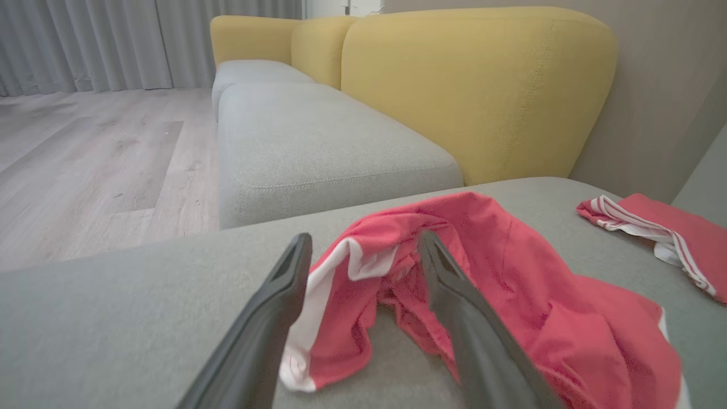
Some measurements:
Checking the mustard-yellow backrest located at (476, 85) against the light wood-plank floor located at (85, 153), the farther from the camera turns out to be the light wood-plank floor.
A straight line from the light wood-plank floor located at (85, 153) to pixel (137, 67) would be 201.6 cm long.
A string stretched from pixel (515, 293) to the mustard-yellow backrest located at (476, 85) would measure 63.3 cm.
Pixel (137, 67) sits 274.3 cm from the camera.
